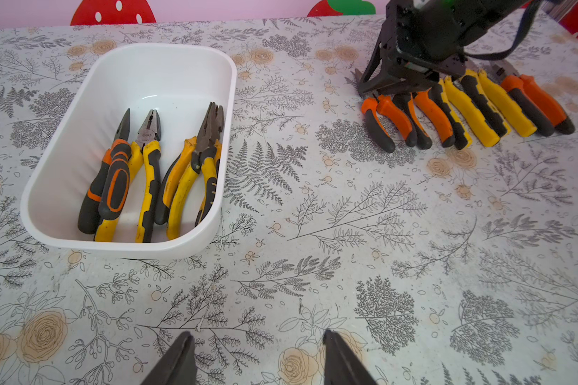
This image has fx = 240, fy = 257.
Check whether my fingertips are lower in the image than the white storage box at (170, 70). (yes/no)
Yes.
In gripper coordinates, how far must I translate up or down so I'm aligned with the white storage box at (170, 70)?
9.6 centimeters up.
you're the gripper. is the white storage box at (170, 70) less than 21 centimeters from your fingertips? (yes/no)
No.
